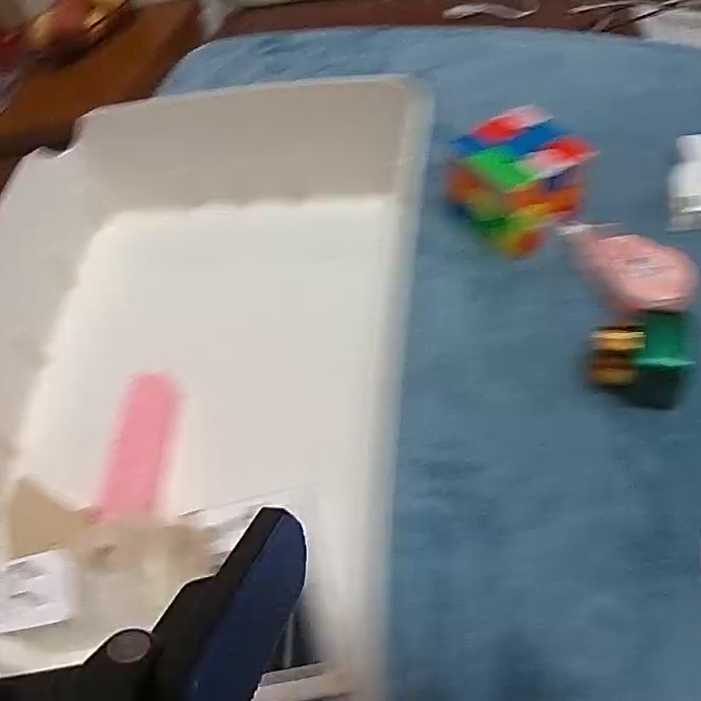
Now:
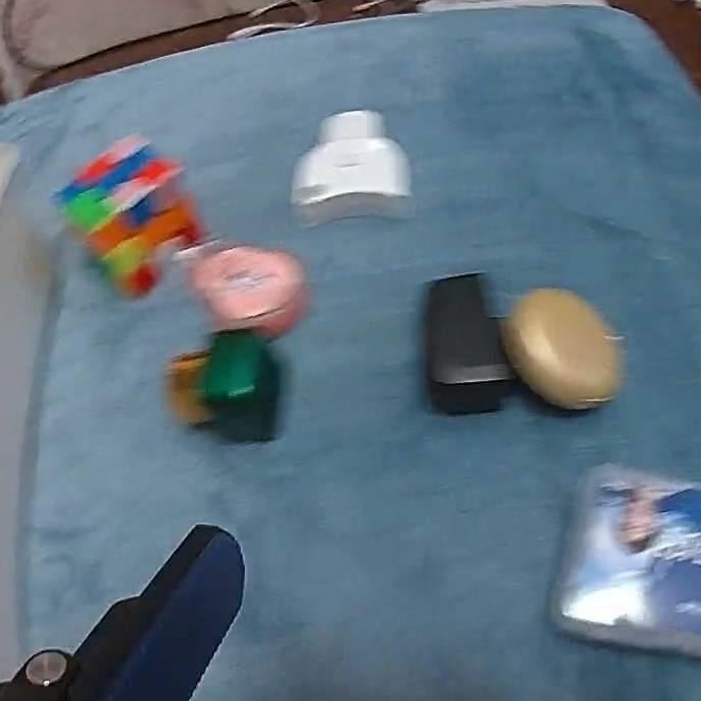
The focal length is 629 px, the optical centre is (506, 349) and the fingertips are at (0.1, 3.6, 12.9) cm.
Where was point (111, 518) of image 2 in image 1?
[504, 459]
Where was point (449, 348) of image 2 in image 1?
out of view
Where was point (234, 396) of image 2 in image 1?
[670, 367]
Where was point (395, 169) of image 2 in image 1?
out of view
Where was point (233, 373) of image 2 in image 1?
[665, 347]
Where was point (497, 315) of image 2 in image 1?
out of view
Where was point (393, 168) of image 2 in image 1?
out of view
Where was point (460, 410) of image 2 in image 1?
out of view
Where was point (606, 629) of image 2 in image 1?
out of view
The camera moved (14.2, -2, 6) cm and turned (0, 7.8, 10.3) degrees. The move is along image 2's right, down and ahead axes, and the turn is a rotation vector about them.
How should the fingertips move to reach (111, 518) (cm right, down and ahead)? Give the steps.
In image 1: (504, 459)
Lens distortion: too large to triangulate
Depth ≈ 22.6 cm
Right of the camera ≈ -17.1 cm
Down from the camera ≈ 7.3 cm
Offset = (right, down, depth) - fingertips = (-17.1, 7.3, 22.6) - (0.1, 3.6, 12.9) = (-17.2, 3.7, 9.7) cm
Between the fingers? no
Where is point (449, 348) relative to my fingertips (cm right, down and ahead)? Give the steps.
In image 1: out of view, so can't triangulate
Depth ≈ 25.4 cm
Right of the camera = (x - centre x) * depth / focal length = (449 - 506) * 25.4 / 629 = -2.3 cm
Down from the camera = (y - centre y) * depth / focal length = (348 - 349) * 25.4 / 629 = 0.0 cm
Offset = (right, down, depth) - fingertips = (-2.3, 0.0, 25.4) - (0.1, 3.6, 12.9) = (-2.4, -3.6, 12.5) cm
Between the fingers? no
